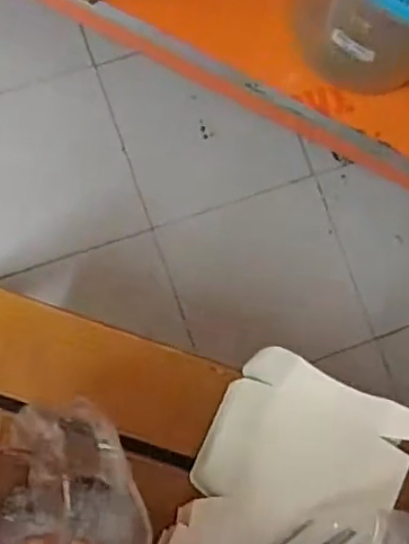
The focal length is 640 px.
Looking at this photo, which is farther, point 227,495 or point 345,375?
point 345,375

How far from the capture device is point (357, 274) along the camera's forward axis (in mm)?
1177

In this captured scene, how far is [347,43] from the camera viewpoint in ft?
2.720

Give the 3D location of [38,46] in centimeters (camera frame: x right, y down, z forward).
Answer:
(-28.1, -38.0, 107.2)

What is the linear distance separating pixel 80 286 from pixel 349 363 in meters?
0.517

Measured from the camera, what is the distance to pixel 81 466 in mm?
439

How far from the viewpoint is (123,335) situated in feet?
1.948

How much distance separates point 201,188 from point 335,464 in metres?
0.667

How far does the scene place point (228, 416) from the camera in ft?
1.977

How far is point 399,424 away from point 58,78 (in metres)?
0.809

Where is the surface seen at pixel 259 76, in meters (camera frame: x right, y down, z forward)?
(0.093, -0.335, 1.109)

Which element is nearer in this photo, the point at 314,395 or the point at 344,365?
the point at 314,395

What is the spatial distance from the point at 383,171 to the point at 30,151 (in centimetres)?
61.8

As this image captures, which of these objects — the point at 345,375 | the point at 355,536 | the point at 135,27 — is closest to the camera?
the point at 355,536

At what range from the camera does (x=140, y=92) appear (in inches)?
44.27

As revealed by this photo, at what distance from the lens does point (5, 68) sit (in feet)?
3.505

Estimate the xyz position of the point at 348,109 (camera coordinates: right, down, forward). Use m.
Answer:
(0.220, -0.250, 1.007)

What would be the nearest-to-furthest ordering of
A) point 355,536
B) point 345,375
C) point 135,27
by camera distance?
point 355,536, point 135,27, point 345,375

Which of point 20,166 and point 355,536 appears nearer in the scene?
point 355,536

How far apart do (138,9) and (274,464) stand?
2.535ft

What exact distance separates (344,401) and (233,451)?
0.116 metres

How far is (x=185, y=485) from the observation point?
0.589 metres

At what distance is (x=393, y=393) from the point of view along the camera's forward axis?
3.916ft
